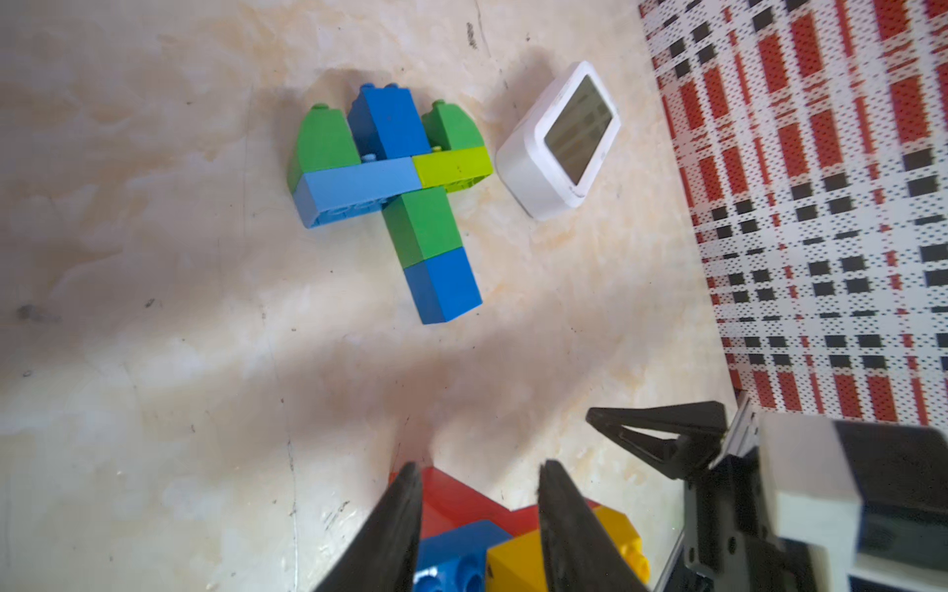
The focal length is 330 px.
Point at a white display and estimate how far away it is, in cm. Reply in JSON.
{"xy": [551, 155], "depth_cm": 26.2}
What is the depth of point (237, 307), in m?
0.169
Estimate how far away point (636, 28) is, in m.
0.498
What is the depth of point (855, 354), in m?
0.482
